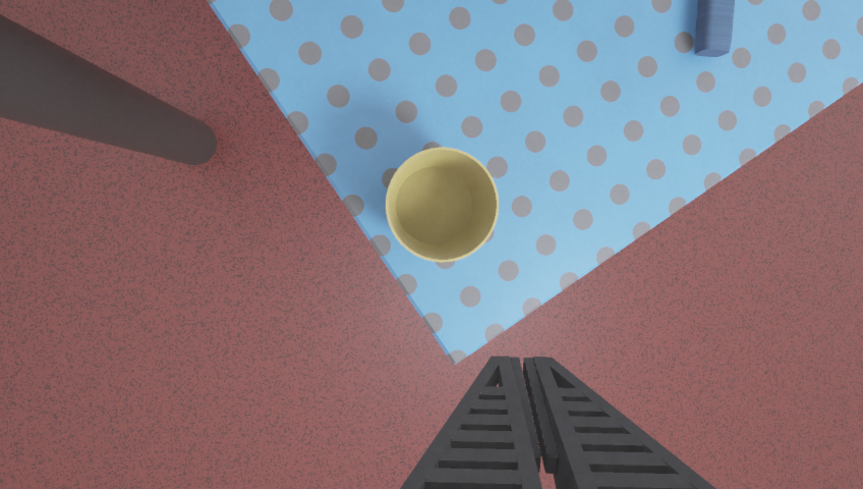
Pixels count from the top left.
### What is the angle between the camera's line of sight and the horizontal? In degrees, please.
82

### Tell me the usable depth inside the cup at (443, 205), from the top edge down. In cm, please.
3.3

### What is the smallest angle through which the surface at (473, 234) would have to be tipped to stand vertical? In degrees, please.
11

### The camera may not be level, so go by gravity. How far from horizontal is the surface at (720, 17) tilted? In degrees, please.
0

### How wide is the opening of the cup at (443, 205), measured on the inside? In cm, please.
5.4

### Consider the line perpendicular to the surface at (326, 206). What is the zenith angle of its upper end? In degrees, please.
0

